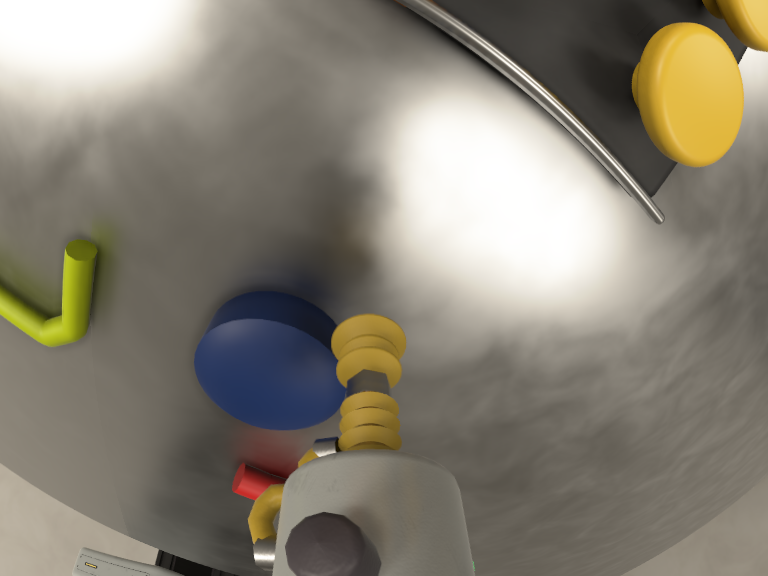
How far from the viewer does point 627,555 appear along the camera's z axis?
50.5cm

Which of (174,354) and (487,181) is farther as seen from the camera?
(174,354)

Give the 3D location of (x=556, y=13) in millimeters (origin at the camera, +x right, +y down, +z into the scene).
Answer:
(53, -85, 85)

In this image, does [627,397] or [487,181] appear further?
[627,397]

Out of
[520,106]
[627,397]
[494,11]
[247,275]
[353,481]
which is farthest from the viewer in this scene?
[627,397]

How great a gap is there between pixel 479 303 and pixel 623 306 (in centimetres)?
8.1

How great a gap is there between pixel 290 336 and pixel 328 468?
0.256 ft

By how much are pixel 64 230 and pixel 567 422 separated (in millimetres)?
303

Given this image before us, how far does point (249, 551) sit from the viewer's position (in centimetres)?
32.3

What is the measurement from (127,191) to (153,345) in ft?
0.27

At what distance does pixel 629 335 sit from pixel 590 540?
1.336 ft

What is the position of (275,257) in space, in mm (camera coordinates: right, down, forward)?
(-43, -12, 144)

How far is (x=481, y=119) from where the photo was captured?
119 mm

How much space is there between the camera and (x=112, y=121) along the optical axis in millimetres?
109

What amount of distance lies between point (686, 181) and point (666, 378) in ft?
0.46

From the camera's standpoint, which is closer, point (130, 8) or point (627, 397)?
point (130, 8)

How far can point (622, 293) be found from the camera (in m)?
0.16

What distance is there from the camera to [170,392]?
0.18 m

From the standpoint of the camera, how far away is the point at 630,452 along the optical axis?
24.7 centimetres

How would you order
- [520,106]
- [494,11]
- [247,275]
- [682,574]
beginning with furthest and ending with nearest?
1. [682,574]
2. [247,275]
3. [520,106]
4. [494,11]

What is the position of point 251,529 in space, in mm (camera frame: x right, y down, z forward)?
(-31, 56, 70)

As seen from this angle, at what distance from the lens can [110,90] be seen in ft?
0.34

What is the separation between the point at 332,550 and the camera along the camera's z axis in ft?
0.13
